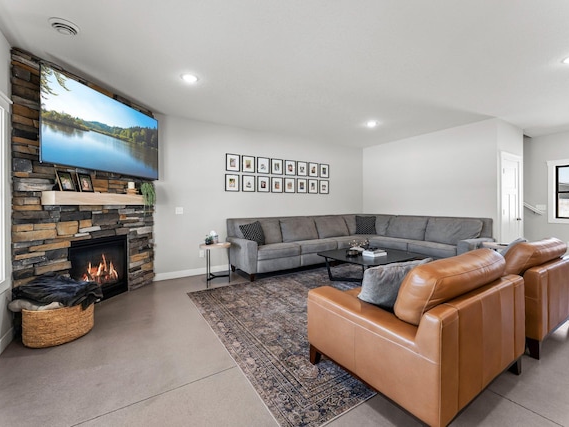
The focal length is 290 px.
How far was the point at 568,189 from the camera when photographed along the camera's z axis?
210 inches

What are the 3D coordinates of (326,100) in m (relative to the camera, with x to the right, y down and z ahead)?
(0.56, -1.48, 3.73)

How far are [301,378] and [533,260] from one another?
75.0 inches

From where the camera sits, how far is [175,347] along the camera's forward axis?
7.77 ft

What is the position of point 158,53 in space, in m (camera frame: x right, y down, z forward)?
(-1.13, -1.44, 2.61)

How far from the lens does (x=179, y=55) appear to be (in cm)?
264

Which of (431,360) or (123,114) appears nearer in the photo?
(431,360)

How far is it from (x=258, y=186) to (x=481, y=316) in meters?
4.25

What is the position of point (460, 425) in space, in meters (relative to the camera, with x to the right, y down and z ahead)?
(0.92, 1.10, 1.46)

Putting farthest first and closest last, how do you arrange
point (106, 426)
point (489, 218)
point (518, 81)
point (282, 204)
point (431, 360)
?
1. point (282, 204)
2. point (489, 218)
3. point (518, 81)
4. point (106, 426)
5. point (431, 360)

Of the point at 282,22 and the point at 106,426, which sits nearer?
the point at 106,426

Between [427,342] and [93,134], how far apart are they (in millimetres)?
3539

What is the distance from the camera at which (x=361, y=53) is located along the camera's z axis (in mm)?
2555

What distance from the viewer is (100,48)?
2555 millimetres

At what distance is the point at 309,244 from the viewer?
15.8 ft

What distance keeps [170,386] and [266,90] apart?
3057 mm

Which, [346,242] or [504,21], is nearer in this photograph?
[504,21]

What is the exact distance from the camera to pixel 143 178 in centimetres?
397

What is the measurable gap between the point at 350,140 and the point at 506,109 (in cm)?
270

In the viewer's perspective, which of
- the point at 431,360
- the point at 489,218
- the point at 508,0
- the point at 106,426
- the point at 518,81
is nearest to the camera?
the point at 431,360

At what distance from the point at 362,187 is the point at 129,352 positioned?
18.9ft

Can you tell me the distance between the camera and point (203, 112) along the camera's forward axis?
4.24 m

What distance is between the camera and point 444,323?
1213 mm
